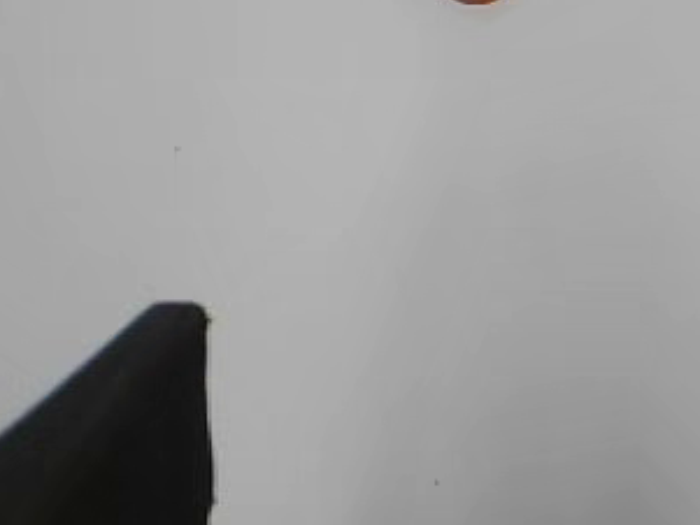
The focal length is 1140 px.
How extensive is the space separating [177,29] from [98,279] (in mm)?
107

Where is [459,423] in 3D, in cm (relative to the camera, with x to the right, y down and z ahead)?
(3.4, 4.9, 35.5)

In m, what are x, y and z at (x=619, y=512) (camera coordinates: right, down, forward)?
(0.080, 0.074, 0.342)

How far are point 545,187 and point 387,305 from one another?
0.07 meters

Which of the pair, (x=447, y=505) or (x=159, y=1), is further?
(x=159, y=1)

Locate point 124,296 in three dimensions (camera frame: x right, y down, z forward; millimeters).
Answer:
(-70, 10, 377)

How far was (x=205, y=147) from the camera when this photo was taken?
15.95 inches

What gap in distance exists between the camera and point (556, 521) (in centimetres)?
34.1

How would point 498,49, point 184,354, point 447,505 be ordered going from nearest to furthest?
1. point 184,354
2. point 447,505
3. point 498,49

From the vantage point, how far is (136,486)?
0.10 metres

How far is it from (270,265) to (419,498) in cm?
9.1

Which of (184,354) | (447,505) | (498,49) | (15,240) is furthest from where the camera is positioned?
(498,49)

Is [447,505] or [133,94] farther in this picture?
[133,94]

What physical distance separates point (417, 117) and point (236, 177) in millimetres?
69

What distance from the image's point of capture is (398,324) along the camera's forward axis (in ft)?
1.22

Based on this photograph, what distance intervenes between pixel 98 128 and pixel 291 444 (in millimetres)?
135

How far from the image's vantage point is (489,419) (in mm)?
356

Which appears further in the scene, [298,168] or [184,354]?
[298,168]

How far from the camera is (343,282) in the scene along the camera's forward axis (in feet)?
1.25

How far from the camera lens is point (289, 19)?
1.426 ft

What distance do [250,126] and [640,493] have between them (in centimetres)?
18.2

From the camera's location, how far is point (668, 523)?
341 millimetres

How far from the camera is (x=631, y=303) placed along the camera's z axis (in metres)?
0.38
